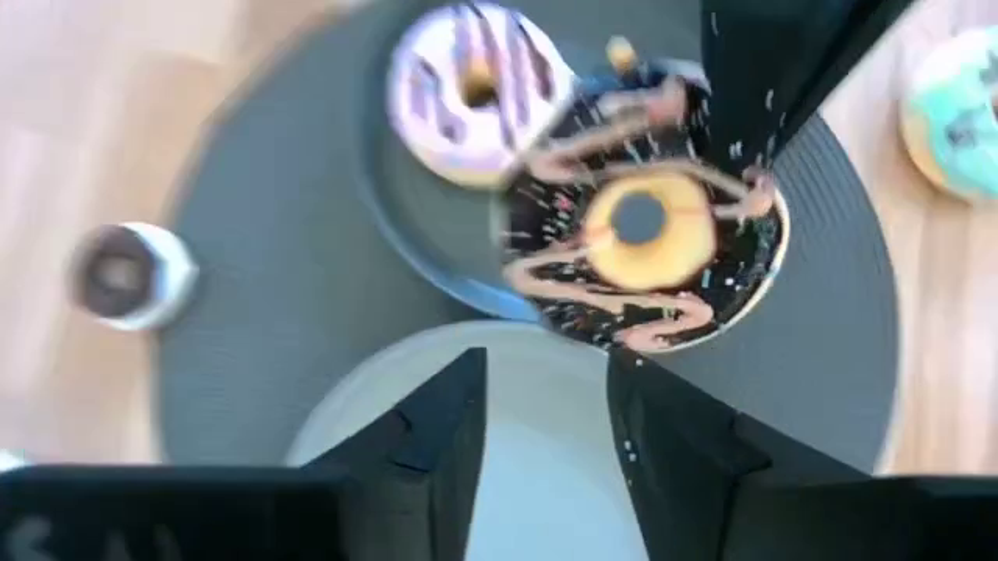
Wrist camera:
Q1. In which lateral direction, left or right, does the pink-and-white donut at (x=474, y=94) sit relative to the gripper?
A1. Left.

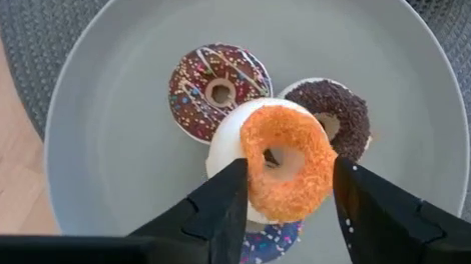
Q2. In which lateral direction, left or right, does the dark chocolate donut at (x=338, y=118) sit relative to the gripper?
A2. Right.

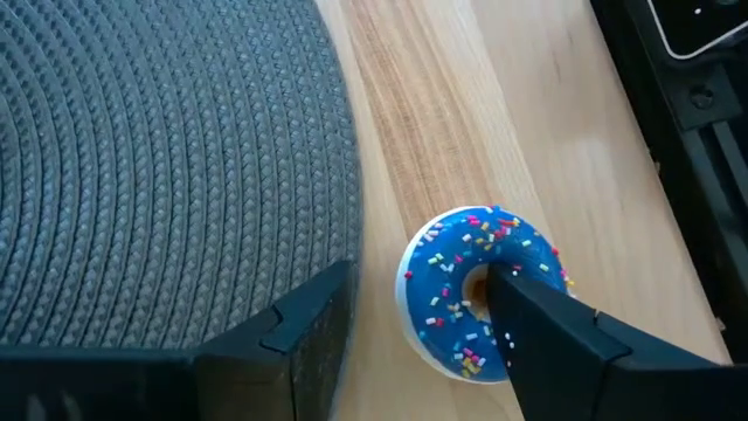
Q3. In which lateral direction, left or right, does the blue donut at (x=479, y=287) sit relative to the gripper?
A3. Right.

